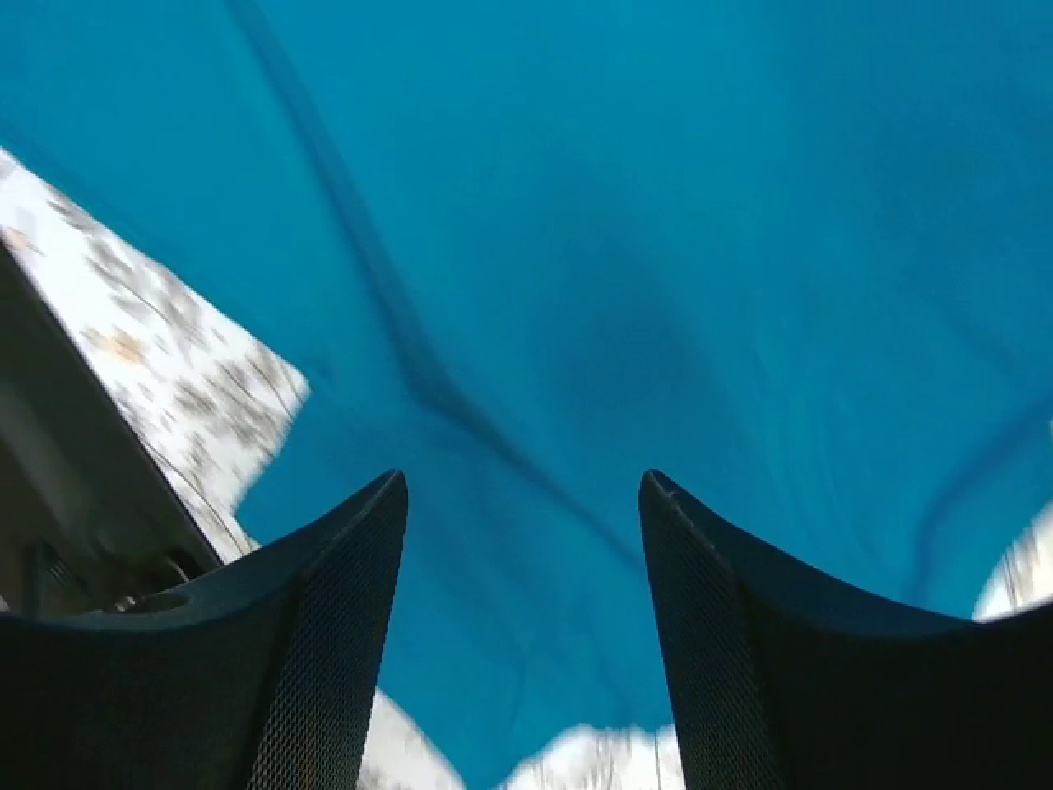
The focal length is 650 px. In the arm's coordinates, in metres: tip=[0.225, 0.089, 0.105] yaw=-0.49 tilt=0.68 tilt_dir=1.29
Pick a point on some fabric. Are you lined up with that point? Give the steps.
Fabric: at (658, 247)
Spot straight below the gripper: (566, 402)
Offset right in the picture ≈ 0.032 m
Offset up in the picture ≈ 0.055 m
Picture right, in the arm's axes = (cos(yaw), sin(yaw)) = (cos(-0.49), sin(-0.49)) = (0.882, -0.471)
Picture up, in the arm's axes = (-sin(yaw), cos(yaw)) = (0.471, 0.882)
Move = offset right * picture right + offset up * picture up = 0.032 * (0.882, -0.471) + 0.055 * (0.471, 0.882) = (0.054, 0.033) m
New position = tip + move = (0.225, 0.089) + (0.054, 0.033) = (0.279, 0.122) m
Distance to move = sqrt(0.054^2 + 0.033^2) = 0.063 m
Lined up (within 0.02 m)? 0.063 >= 0.02, so no
